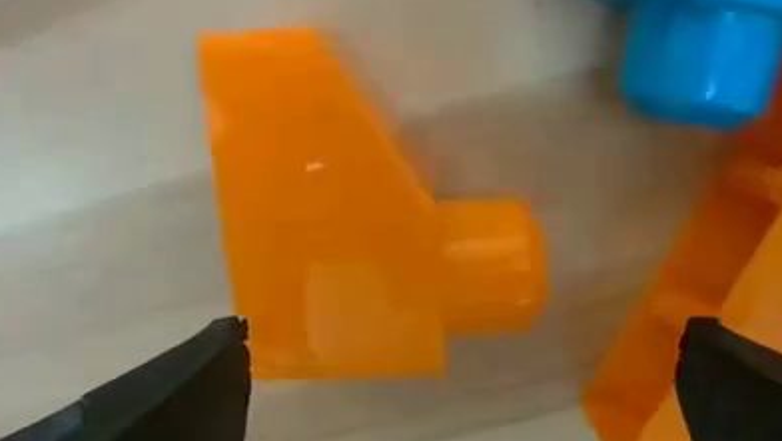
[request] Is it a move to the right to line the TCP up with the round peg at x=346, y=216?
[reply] No
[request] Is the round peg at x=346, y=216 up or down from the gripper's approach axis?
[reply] Go up.
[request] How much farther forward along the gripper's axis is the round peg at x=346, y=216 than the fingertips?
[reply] 0.9 cm or so.
